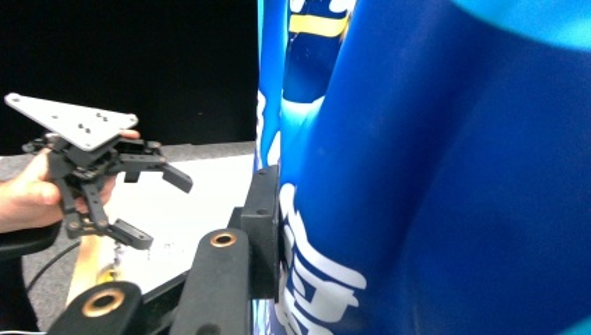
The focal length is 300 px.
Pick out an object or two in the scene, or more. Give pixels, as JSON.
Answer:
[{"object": "blue snack bag", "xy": [434, 173]}]

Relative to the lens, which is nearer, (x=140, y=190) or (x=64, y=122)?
(x=64, y=122)

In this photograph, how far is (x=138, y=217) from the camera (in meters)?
0.408

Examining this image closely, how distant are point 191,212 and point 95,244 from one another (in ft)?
0.422

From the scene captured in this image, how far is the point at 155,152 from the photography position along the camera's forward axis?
1.187 ft

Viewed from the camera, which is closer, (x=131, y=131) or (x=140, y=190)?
(x=131, y=131)

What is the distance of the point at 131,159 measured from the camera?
33.3 cm

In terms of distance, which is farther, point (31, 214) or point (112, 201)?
point (112, 201)

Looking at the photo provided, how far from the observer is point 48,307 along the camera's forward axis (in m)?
0.945

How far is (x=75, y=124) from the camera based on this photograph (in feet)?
0.882

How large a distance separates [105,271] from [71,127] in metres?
0.161

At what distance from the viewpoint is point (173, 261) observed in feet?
1.207

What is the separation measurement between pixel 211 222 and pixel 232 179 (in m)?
0.089

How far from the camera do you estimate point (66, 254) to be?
3.575 ft

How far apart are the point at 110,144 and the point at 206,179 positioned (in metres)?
0.178

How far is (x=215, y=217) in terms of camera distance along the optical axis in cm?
42.5

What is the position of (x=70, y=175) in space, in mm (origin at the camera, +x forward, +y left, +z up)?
(294, 220, -8)

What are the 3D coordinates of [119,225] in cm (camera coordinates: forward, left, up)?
(29.4, 17.1, -5.7)
